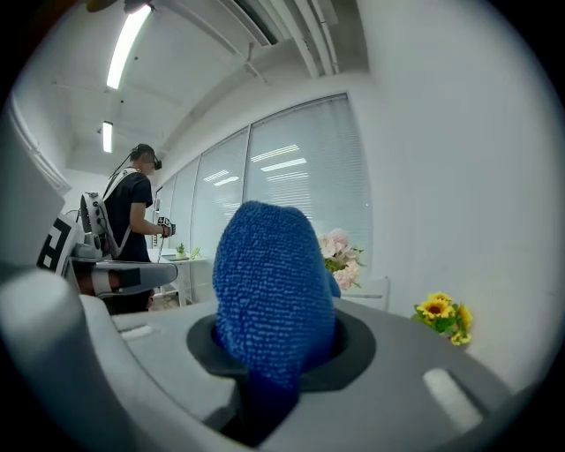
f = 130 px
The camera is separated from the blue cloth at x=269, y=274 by 5.8 cm.
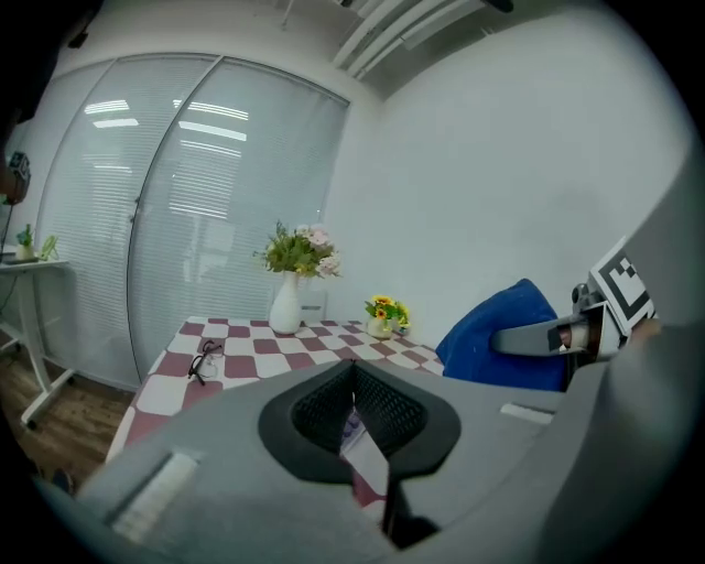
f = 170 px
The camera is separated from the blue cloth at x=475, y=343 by 14.4 cm.
